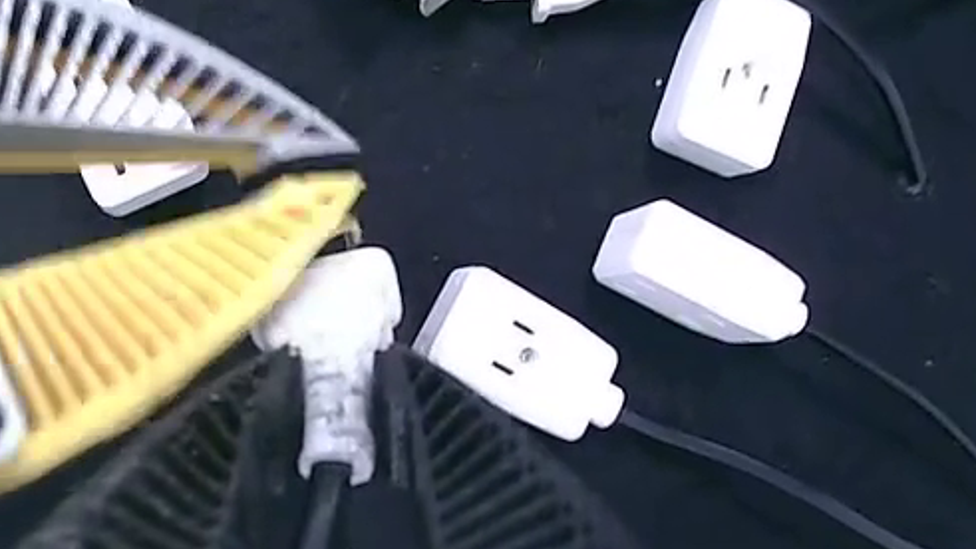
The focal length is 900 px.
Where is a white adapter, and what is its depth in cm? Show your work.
Position in the image: (742, 54)
Edges: (677, 58), (792, 97)
Apparent size = √((792 - 677)² + (97 - 58)²) = 121 px
Actual size ≈ 3.3 cm
Distance from the camera = focal length × actual size / apparent size = 900 × 3.3 / 121 = 24.5 cm
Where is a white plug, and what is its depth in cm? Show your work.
Position in the image: (489, 333)
Edges: (437, 297), (616, 417)
Apparent size = √((616 - 437)² + (417 - 297)²) = 216 px
Actual size ≈ 5.7 cm
Distance from the camera = focal length × actual size / apparent size = 900 × 5.7 / 216 = 23.8 cm
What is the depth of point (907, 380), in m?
0.274
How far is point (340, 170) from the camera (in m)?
0.128
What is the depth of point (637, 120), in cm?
26.2
